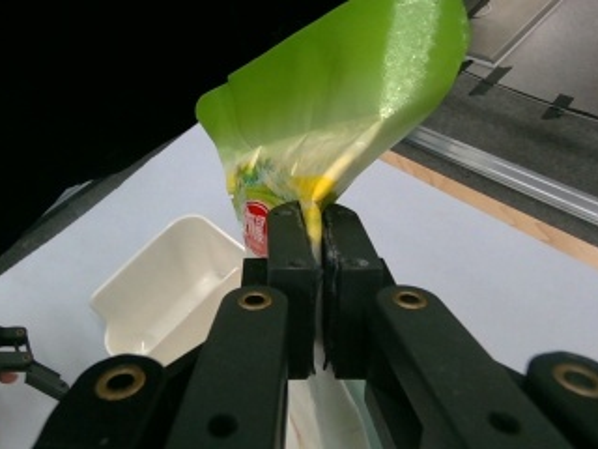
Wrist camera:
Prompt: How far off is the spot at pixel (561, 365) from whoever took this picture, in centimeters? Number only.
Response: 6.0

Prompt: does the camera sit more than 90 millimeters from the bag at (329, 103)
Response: Yes.

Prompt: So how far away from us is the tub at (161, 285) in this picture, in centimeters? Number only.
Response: 39.1

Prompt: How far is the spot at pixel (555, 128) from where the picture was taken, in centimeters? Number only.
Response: 134.0

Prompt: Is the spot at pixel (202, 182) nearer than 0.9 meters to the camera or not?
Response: Yes.

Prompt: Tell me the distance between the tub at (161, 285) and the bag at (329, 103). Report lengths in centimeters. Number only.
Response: 32.4

